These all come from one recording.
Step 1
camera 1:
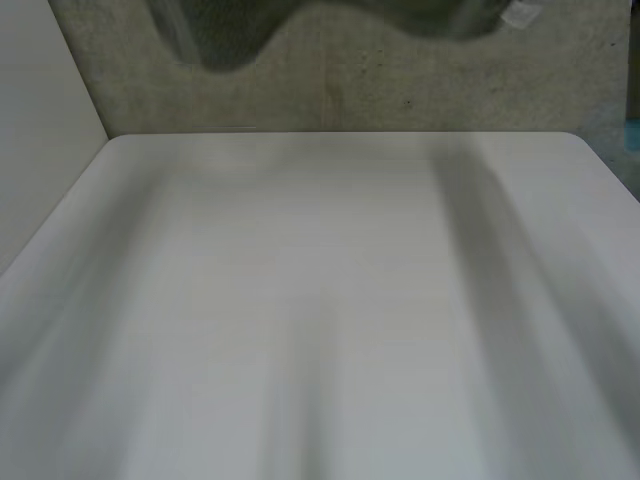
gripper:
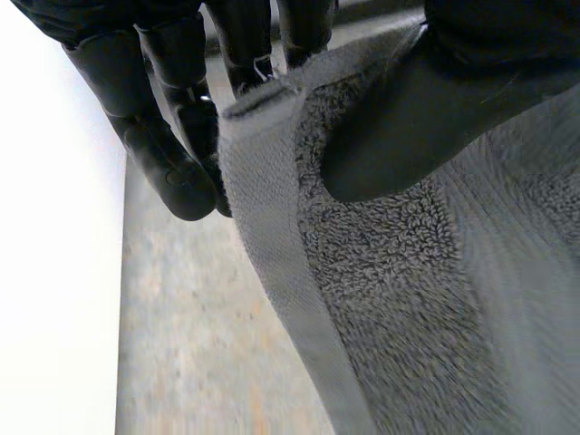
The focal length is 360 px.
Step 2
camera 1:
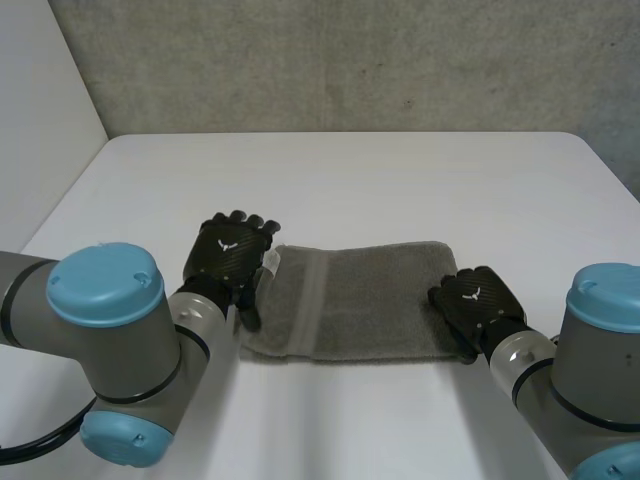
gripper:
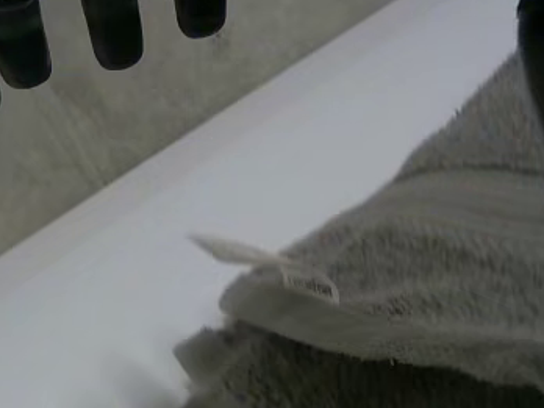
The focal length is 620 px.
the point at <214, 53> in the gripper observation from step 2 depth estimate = 74.1 cm
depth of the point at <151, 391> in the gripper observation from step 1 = 55.5 cm
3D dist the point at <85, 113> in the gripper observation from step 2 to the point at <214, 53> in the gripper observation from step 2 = 17.2 cm
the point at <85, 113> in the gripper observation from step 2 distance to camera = 66.7 cm
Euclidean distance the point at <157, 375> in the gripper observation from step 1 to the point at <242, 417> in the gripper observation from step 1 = 15.0 cm
